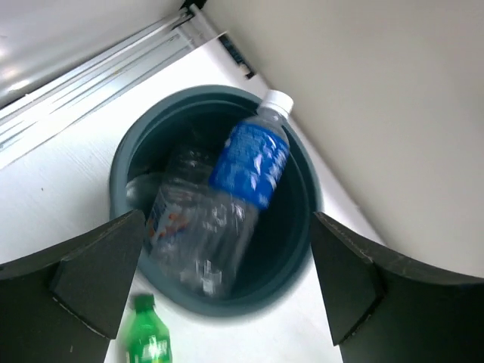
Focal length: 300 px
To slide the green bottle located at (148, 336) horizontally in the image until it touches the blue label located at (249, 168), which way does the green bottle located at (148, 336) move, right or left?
right
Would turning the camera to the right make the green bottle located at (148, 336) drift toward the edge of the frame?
yes
